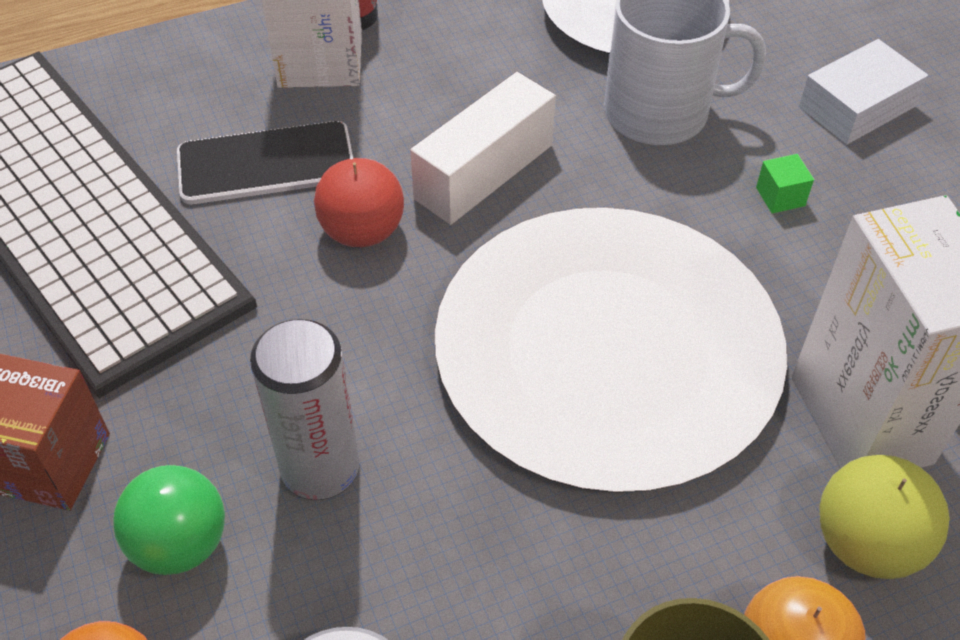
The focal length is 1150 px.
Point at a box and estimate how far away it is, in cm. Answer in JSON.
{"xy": [889, 337], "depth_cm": 67.1}
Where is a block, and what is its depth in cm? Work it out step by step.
Position in the image: (862, 91)
Opposite edges: (813, 117), (911, 63)
Size in pixels = sqrt((911 - 813)**2 + (117 - 63)**2) = 112 px
Physical size ~ 9.3 cm
Depth = focal length * physical size / size in pixels = 1150 * 9.3 / 112 = 95.5 cm
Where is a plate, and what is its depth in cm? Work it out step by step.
Position in the image: (611, 349)
Opposite edges: (438, 315), (783, 384)
Size in pixels = sqrt((783 - 438)**2 + (384 - 315)**2) = 352 px
Physical size ~ 24.7 cm
Depth = focal length * physical size / size in pixels = 1150 * 24.7 / 352 = 80.7 cm
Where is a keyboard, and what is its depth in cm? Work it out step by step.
Position in the image: (99, 237)
Opposite edges: (9, 273), (146, 175)
Size in pixels = sqrt((146 - 9)**2 + (273 - 175)**2) = 168 px
Physical size ~ 13.1 cm
Depth = focal length * physical size / size in pixels = 1150 * 13.1 / 168 = 89.7 cm
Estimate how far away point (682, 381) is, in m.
0.809
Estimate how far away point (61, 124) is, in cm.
95.3
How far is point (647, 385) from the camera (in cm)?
80.7
